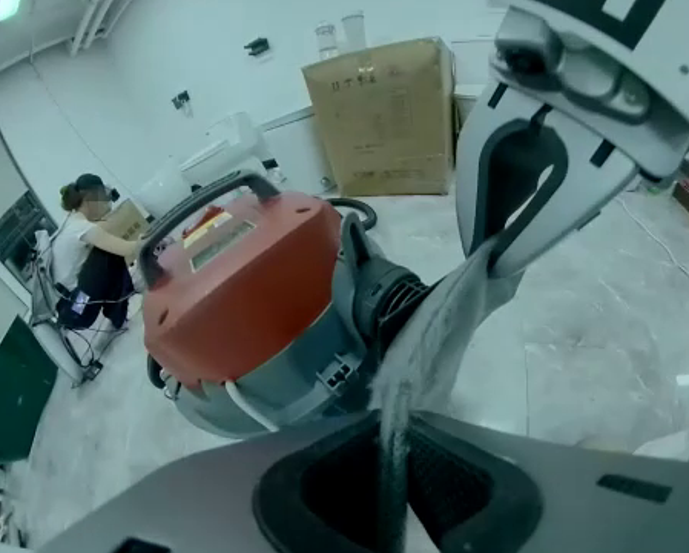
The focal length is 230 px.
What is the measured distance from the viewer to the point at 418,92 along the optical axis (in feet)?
2.449

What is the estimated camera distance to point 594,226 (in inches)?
23.71

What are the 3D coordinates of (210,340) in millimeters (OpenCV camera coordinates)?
(-85, 38, 136)

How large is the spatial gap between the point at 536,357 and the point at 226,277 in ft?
1.966

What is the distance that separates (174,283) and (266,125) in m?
1.258

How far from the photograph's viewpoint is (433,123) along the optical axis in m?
0.811

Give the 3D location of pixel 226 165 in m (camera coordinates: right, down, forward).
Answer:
(-0.970, -0.900, 1.760)

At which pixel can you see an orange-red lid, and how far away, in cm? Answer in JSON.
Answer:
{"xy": [244, 292], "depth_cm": 14.0}

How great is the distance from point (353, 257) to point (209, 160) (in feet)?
6.597

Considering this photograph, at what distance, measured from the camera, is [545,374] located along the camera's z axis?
0.366 m

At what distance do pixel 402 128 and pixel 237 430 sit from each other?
1.077 meters

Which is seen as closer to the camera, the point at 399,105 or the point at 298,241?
the point at 298,241

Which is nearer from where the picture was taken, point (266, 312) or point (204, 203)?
point (266, 312)

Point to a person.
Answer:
[91, 240]

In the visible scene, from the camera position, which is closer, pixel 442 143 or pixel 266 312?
pixel 266 312

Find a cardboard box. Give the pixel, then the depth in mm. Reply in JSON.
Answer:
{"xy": [382, 108], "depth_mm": 839}

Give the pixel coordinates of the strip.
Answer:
[428,355]

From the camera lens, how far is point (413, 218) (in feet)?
3.093

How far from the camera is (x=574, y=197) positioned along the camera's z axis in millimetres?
73

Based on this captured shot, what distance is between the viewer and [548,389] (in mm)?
342

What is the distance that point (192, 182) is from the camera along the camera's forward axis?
171.2 cm
